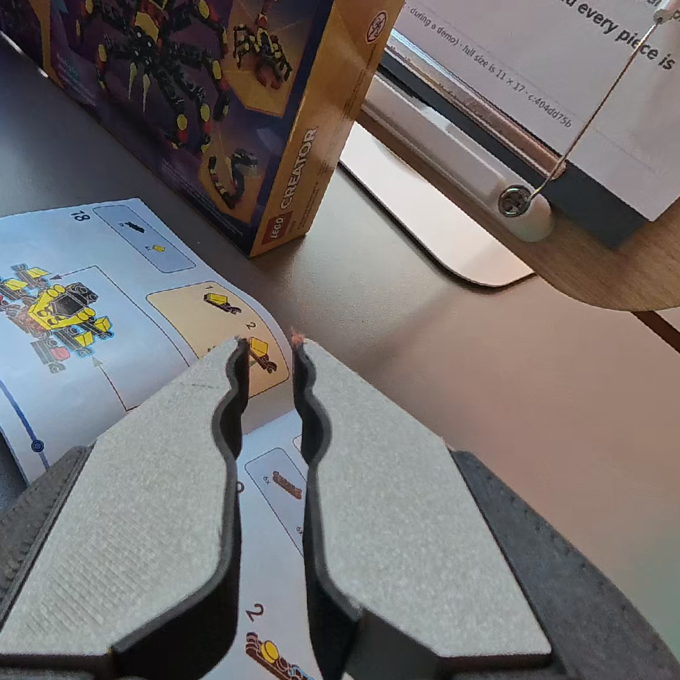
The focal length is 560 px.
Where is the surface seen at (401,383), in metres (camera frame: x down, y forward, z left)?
(0.021, 0.246, -0.025)

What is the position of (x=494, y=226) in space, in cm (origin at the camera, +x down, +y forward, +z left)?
(-4.4, 24.7, -6.1)

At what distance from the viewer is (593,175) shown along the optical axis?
0.234m

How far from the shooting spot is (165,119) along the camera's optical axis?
250 mm

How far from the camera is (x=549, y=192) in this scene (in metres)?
0.238

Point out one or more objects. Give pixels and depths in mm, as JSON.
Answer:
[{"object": "instruction sheet", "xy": [69, 299], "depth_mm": 186}]

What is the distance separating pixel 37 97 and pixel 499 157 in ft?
0.731

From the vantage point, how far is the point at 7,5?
0.287m

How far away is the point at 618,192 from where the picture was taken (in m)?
0.231

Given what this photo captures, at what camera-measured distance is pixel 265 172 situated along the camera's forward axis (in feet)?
0.752

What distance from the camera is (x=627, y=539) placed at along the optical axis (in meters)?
0.237

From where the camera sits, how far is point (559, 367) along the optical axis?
295mm
